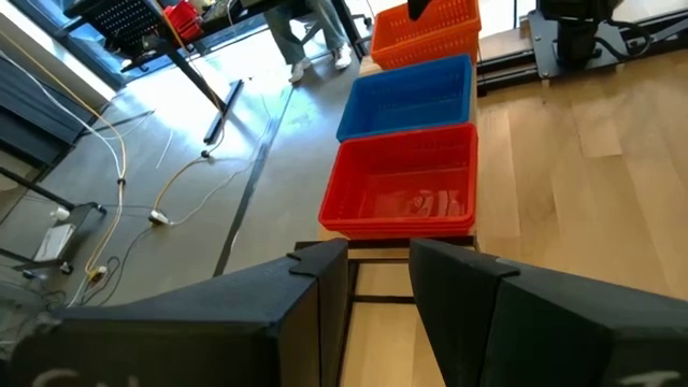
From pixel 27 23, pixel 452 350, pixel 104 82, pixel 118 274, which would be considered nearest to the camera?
pixel 452 350

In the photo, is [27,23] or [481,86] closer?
[481,86]

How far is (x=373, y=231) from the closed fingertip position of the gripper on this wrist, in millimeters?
245

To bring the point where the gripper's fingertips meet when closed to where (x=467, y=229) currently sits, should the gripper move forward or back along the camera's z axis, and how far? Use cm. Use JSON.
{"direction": "forward", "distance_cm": 20.6}

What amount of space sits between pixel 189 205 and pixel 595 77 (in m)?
2.400

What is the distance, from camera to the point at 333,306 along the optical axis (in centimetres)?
7.5

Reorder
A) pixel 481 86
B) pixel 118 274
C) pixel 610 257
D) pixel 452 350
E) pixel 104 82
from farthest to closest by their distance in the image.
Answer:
1. pixel 104 82
2. pixel 118 274
3. pixel 481 86
4. pixel 610 257
5. pixel 452 350

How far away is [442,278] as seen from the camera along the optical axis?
0.082 m

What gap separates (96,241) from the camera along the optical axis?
2.670 metres

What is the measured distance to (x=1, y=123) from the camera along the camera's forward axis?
11.432 ft

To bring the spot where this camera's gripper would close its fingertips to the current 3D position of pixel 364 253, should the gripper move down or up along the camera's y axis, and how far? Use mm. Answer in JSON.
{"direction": "down", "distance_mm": 45}

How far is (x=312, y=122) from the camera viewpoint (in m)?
2.393

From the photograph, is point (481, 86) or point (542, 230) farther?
point (481, 86)

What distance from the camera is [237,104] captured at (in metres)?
3.094

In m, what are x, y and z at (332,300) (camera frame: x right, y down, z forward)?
(-0.003, 0.022, 0.074)

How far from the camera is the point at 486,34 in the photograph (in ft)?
2.556

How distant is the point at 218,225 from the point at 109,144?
2.551m

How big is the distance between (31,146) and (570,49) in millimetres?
4883

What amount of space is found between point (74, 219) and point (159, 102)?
1690mm

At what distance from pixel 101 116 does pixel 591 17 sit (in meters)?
5.263

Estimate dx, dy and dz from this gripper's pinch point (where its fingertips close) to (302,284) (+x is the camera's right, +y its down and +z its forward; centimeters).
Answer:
(-1.8, -0.4, -5.0)

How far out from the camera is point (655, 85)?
0.534 m

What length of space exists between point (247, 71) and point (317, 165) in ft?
6.052

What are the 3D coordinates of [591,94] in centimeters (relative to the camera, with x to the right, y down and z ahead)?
(40.8, -17.2, 57.4)

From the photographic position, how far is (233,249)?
1.964m

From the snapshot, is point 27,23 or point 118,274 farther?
point 27,23

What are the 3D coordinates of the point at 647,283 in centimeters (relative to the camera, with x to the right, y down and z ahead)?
(34.6, 9.9, 39.6)
